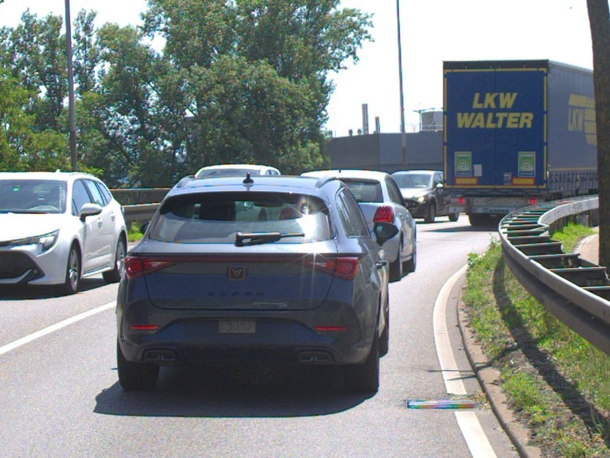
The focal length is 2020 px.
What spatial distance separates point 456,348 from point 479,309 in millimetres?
3358

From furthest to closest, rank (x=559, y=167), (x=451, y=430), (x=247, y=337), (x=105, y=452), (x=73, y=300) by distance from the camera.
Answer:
1. (x=559, y=167)
2. (x=73, y=300)
3. (x=247, y=337)
4. (x=451, y=430)
5. (x=105, y=452)

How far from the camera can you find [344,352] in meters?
12.3

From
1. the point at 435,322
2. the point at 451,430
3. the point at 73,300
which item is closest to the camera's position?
the point at 451,430

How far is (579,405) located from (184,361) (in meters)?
2.45

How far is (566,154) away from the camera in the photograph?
48.0m

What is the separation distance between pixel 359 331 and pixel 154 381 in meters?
1.57

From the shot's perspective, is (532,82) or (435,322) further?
(532,82)

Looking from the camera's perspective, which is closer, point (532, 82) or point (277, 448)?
point (277, 448)

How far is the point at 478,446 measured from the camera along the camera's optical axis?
11.0 meters

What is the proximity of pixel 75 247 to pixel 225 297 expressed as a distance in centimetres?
1134

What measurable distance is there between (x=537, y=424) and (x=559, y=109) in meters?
36.8

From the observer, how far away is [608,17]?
55.6ft

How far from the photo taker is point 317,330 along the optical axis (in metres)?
12.3

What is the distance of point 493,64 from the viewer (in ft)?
159

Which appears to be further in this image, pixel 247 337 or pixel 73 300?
pixel 73 300

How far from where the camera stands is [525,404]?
40.0ft

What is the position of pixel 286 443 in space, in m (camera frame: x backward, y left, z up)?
(-11.06, 0.10, -1.16)

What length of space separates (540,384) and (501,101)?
36.5 m

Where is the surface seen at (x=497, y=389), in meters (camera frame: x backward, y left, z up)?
(-13.58, -1.29, -1.07)

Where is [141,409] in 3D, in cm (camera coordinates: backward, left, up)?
(-1258, 102, -112)

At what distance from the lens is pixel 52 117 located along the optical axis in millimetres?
48347

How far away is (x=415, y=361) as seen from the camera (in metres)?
15.7
